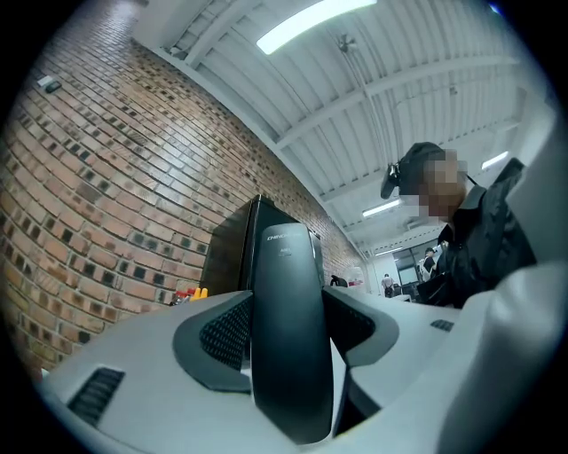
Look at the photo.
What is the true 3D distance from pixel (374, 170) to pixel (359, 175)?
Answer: Approx. 0.29 metres.
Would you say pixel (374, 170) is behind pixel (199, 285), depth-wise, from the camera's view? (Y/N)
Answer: Y.
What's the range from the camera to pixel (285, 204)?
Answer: Approx. 1.35 metres.
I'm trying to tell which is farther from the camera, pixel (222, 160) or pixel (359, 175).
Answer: Pixel (359, 175).
